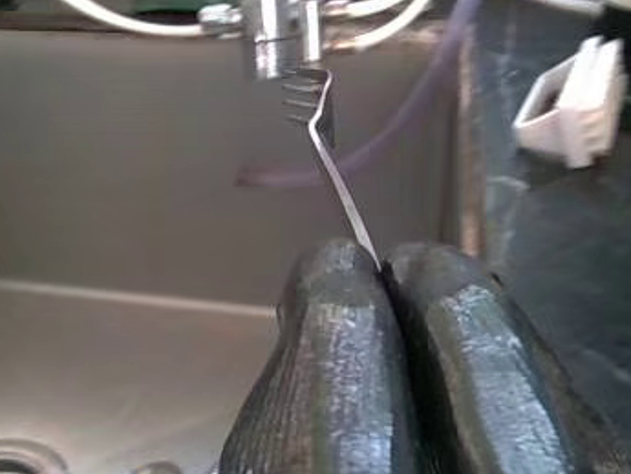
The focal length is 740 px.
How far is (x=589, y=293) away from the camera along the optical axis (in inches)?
8.08

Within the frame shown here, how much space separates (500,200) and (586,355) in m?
0.08

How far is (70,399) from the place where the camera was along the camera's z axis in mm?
498

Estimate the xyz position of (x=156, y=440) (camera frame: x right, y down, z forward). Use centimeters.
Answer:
(-10.3, 13.0, 47.0)

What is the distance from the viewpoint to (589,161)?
0.27 meters

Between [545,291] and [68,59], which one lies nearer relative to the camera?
[545,291]

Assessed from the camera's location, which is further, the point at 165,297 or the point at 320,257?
the point at 165,297

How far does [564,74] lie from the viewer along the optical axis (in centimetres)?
31.9

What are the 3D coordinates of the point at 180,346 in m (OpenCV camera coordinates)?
(-0.100, 0.079, 0.535)

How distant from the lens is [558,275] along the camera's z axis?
0.21 metres

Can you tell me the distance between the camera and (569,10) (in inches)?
15.02

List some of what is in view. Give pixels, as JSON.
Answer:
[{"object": "fork", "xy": [319, 145]}]

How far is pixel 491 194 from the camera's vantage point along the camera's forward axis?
255mm

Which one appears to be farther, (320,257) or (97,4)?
(97,4)

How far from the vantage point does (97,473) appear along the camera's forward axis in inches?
17.71

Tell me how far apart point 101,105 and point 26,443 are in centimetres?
22.8

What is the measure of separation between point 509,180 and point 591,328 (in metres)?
0.08

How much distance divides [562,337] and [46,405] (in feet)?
1.32
